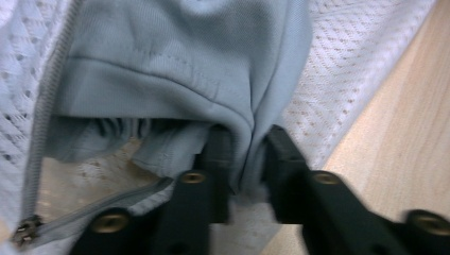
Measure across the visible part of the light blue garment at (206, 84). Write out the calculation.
Physical size ≈ 8.7 cm
Opposite edges: (70, 57), (289, 101)
Size in pixels = √((289 − 70)² + (101 − 57)²) = 223 px
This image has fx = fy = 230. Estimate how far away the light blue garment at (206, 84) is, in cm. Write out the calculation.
Depth = focal length × physical size ÷ size in pixels = 230 × 8.7 ÷ 223 = 9.0 cm
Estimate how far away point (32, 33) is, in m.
0.068
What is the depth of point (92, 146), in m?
0.097
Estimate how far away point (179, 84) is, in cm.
8.3
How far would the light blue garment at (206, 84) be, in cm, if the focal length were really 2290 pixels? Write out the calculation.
Depth = focal length × physical size ÷ size in pixels = 2290 × 8.7 ÷ 223 = 89.3 cm
